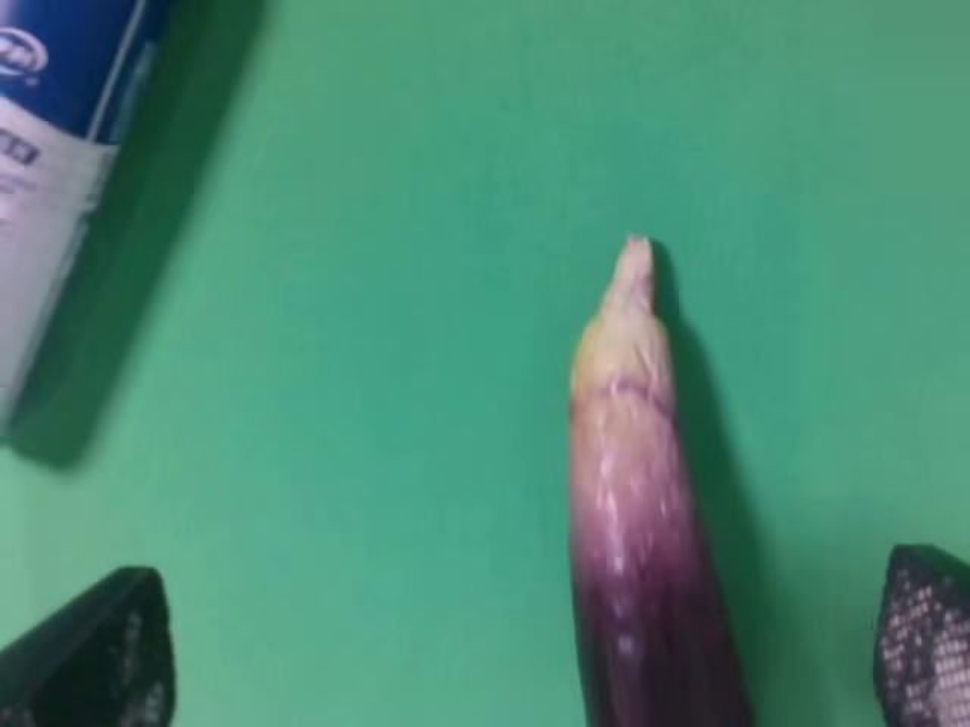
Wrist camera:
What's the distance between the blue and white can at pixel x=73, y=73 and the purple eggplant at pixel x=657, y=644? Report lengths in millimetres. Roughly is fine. 190 mm
